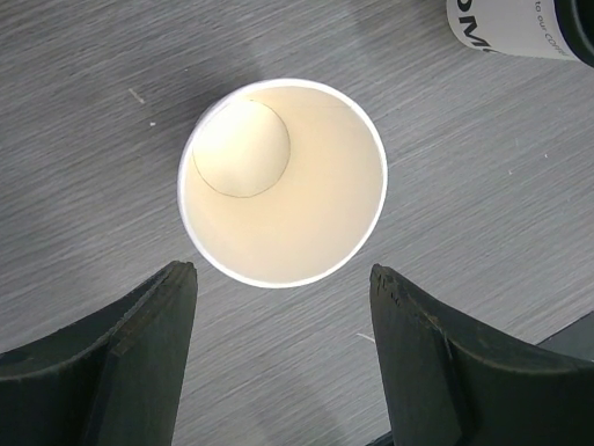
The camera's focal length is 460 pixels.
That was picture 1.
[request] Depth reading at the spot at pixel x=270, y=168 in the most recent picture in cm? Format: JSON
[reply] {"value_cm": 28.9}
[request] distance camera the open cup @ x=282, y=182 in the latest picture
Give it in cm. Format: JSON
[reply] {"value_cm": 28.6}
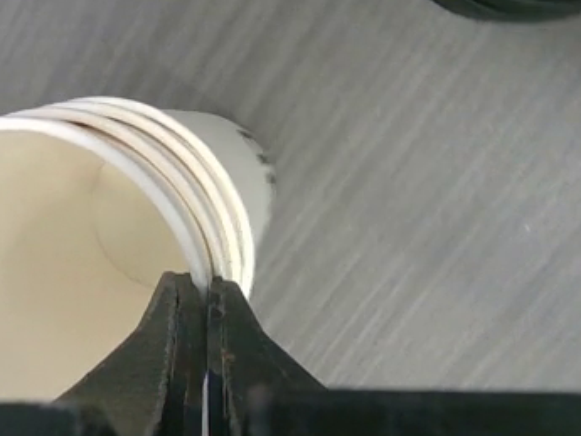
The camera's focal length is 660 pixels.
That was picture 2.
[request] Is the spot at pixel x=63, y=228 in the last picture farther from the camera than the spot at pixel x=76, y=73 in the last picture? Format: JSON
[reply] {"value": false}
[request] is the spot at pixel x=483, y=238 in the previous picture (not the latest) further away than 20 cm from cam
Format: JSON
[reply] {"value": true}
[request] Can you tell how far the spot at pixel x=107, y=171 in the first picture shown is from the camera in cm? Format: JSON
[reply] {"value_cm": 26.6}
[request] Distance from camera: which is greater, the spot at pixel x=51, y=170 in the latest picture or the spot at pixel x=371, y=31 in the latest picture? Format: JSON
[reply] {"value": "spot at pixel x=371, y=31 in the latest picture"}
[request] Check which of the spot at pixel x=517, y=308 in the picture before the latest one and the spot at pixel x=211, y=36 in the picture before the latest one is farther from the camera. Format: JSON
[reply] {"value": "spot at pixel x=517, y=308 in the picture before the latest one"}
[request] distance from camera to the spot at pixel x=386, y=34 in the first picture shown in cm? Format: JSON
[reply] {"value_cm": 29.1}
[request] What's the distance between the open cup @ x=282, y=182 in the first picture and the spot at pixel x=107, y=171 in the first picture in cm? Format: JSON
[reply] {"value_cm": 10.6}
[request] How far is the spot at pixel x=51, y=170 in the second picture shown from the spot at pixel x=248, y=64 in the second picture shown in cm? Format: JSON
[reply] {"value_cm": 12.1}
